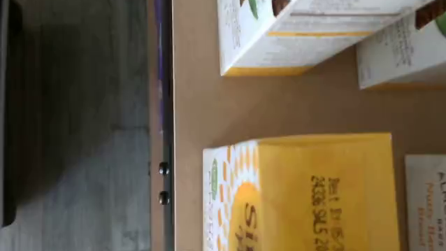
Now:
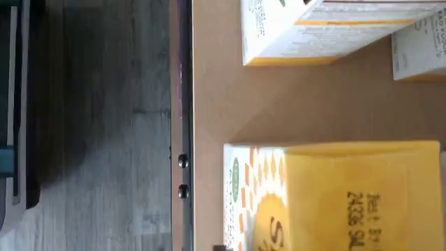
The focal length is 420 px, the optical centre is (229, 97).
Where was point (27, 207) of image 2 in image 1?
[3, 225]
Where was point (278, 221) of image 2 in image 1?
[252, 206]
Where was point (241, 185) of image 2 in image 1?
[219, 182]
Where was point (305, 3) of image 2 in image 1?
[275, 16]
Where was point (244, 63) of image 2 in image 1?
[222, 74]
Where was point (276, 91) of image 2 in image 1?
[252, 99]
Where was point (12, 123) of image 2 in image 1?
out of view
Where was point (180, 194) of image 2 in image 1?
[160, 201]
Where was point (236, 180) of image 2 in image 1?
[215, 179]
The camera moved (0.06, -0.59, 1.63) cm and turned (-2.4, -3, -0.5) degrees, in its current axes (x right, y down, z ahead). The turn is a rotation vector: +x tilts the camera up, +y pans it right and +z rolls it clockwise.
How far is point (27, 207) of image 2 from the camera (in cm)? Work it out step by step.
Match in image 1: (3, 225)
Lens distortion: small
With the camera's turn undone = (3, 225) rotated by (2.4, 3, 0.5) degrees = (32, 201)
Shift in y = 201 - 207 = -6 px, too small to triangulate
Depth by eye ≈ 74.7 cm
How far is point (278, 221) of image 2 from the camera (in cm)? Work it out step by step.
Match in image 1: (252, 206)
Lens distortion: small
With the camera's turn undone = (252, 206) rotated by (2.4, 3, 0.5) degrees = (273, 188)
Shift in y = 188 - 221 = -33 px
Pixels from centre = 188 - 97 = 91 px
Depth = (focal length × move down - pixels from centre × move ahead) / shift = (420 × (-0.59) - 91 × 1.63) / (-33) = (-247.8 - 148.33) / (-33) = -396.13 / (-33) = 12.0 cm
